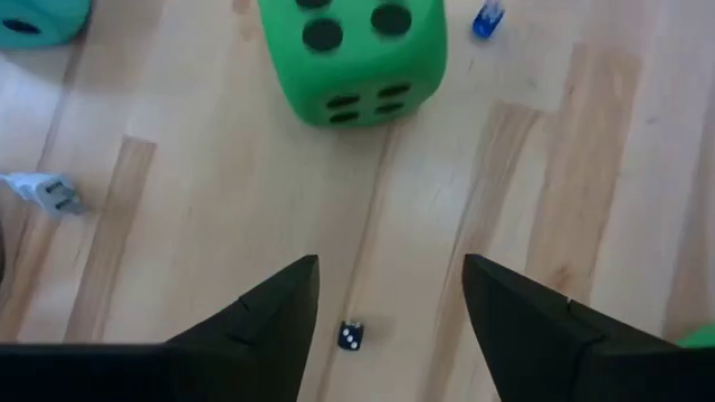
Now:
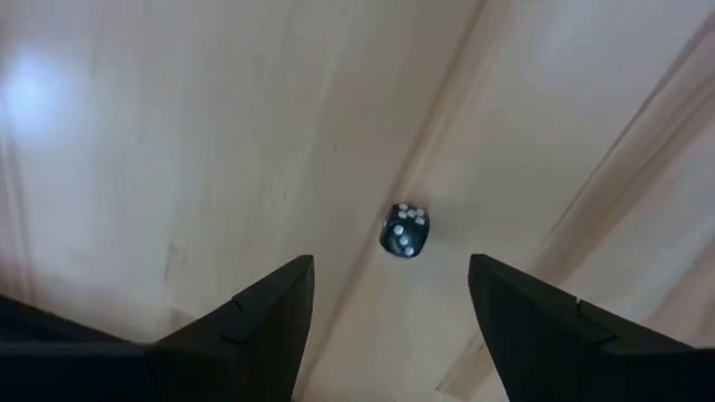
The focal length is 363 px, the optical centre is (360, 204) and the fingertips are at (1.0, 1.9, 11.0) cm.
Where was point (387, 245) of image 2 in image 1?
[340, 343]
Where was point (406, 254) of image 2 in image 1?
[352, 347]
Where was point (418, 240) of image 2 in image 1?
[357, 337]
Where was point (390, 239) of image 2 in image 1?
[342, 339]
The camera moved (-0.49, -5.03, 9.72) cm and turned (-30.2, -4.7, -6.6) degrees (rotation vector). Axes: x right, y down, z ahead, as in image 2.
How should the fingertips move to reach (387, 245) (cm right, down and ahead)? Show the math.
Match in image 1: (340, 343)
Lens distortion: small
Without the rotation = (340, 343) rotated by (30.2, 4.7, 6.6) degrees = (367, 144)
Disparity in y = 144 - 245 = -101 px
Pixels from centre = 144 - 204 = -60 px
Depth = (focal length * move down - pixels from centre * move ahead) / disparity = (363 * (-5.03) - (-60) * 9.72) / (-101) = (-1825.89 - (-583.2)) / (-101) = -1242.69 / (-101) = 12.3 cm
Right of the camera = (x - centre x) * depth / focal length = (387 - 360) * 12.3 / 363 = 0.9 cm
Down from the camera = (y - centre y) * depth / focal length = (245 - 204) * 12.3 / 363 = 1.4 cm
Offset = (right, down, depth) - fingertips = (0.9, 1.4, 12.3) - (1.0, 1.9, 11.0) = (-0.1, -0.5, 1.3) cm
Between the fingers? no
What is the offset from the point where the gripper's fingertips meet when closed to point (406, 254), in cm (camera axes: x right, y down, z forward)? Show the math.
Match in image 1: (352, 347)
Lens distortion: small
Without the rotation = (352, 347) rotated by (30.2, 4.7, 6.6) degrees = (377, 149)
Disparity in y = 149 - 254 = -105 px
Pixels from centre = 149 - 204 = -55 px
Depth = (focal length * move down - pixels from centre * move ahead) / disparity = (363 * (-5.03) - (-55) * 9.72) / (-105) = (-1825.89 - (-534.6)) / (-105) = -1291.29 / (-105) = 12.3 cm
Right of the camera = (x - centre x) * depth / focal length = (406 - 360) * 12.3 / 363 = 1.6 cm
Down from the camera = (y - centre y) * depth / focal length = (254 - 204) * 12.3 / 363 = 1.7 cm
Offset = (right, down, depth) - fingertips = (1.6, 1.7, 12.3) - (1.0, 1.9, 11.0) = (0.6, -0.2, 1.3) cm
Between the fingers? maybe
